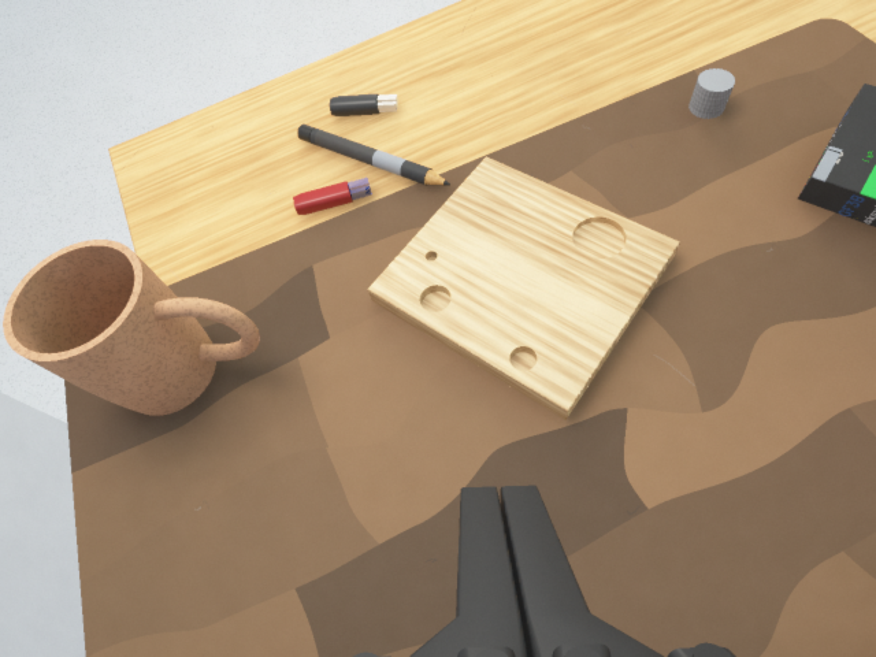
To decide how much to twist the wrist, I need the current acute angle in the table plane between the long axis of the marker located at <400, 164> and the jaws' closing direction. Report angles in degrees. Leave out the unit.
32
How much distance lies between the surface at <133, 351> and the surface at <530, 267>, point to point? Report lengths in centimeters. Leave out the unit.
22.4
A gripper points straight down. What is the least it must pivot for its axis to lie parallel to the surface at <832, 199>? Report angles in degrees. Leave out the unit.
10
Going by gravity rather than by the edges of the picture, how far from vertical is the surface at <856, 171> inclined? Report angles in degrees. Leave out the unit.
80
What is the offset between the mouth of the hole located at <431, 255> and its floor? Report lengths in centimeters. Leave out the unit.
0.6
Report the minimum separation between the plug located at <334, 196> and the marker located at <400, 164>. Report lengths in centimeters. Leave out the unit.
1.4
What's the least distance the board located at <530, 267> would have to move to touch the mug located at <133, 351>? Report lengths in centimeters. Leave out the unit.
7.1
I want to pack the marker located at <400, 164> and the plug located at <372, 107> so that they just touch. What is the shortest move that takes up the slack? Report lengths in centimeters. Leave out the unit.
2.1
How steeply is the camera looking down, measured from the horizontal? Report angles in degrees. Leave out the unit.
60
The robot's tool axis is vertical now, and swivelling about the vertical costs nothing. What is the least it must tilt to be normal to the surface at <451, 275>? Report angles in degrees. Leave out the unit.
0
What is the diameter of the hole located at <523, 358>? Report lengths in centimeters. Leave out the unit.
1.5
